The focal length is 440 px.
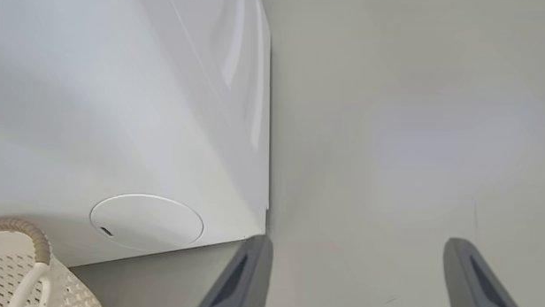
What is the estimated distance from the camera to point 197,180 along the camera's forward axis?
0.391 m

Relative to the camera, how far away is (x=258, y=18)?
624 mm

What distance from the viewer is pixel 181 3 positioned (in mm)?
345

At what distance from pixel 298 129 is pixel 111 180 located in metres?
0.264

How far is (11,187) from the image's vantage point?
0.402 metres

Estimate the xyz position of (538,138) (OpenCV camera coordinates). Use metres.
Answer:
(0.310, -0.019, 0.475)

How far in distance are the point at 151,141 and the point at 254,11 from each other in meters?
0.316

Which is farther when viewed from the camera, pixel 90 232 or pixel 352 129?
pixel 352 129

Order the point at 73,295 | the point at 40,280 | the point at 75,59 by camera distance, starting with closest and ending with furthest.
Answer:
the point at 75,59 < the point at 40,280 < the point at 73,295

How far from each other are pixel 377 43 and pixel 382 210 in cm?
30.4

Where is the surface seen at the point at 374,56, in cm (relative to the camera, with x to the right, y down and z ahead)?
(15.2, -14.6, 65.0)

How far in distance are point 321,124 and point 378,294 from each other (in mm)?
249

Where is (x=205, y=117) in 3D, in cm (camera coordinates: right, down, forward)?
(-5.1, -2.8, 35.4)

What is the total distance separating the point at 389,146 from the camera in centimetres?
52.9

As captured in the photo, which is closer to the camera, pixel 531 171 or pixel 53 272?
pixel 53 272

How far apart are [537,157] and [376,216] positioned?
0.197 m

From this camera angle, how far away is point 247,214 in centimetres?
43.5

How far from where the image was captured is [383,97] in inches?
23.14

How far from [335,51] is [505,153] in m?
0.308

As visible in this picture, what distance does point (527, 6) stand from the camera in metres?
0.635

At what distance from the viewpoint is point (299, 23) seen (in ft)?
2.460

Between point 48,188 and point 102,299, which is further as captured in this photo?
point 102,299

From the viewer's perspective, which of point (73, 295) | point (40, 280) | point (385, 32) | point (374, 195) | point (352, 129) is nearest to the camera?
point (40, 280)
